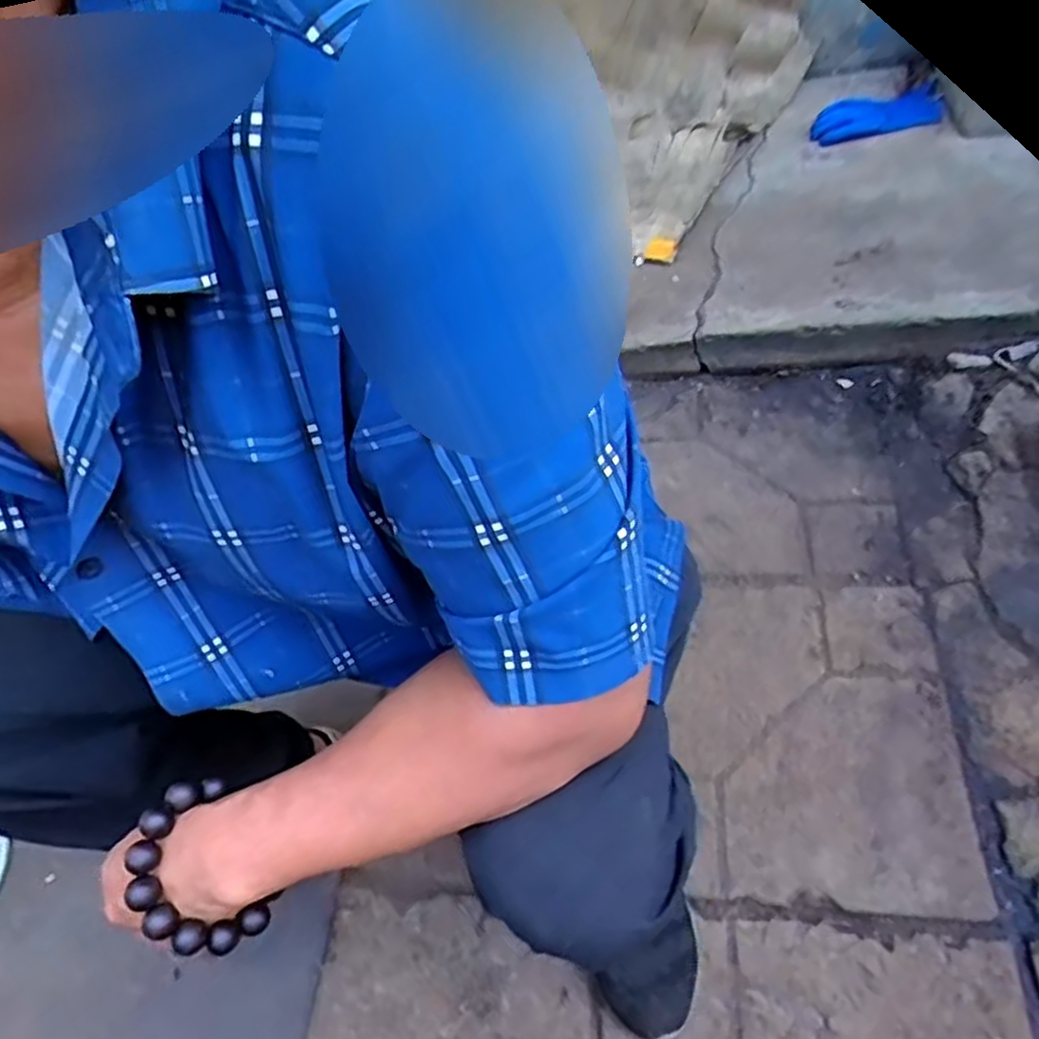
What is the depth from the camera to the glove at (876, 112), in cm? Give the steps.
Opposite edges: (810, 128), (943, 100)
Actual size parallel to the image plane ≈ 27.8 cm
Size in pixels = sqrt((943 - 810)^2 + (128 - 100)^2) = 136 px
Focal length ≈ 750 px
Distance = focal length * actual size / size in pixels = 750 * 27.8 / 136 = 153.3 cm
